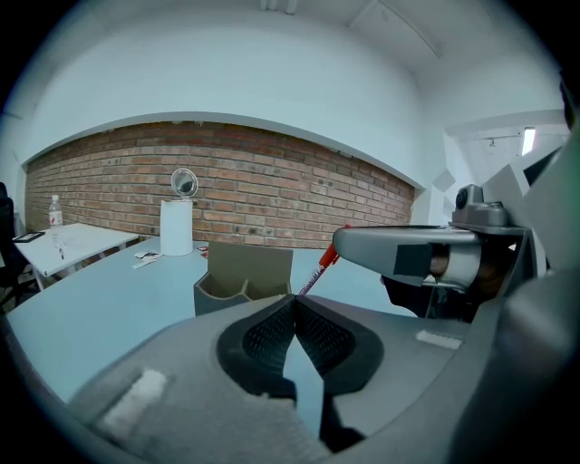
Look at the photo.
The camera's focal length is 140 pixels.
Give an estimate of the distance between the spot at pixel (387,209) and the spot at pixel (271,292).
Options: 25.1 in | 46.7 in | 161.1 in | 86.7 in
46.7 in
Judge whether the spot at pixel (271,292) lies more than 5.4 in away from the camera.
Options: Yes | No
Yes
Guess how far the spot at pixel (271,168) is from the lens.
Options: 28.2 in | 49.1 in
28.2 in
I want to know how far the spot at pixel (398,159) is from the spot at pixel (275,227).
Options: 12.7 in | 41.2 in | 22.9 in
41.2 in
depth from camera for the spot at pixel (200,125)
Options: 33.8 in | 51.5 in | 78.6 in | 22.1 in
22.1 in
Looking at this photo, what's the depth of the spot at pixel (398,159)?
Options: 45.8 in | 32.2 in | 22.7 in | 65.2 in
32.2 in
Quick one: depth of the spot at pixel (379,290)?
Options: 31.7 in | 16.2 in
16.2 in
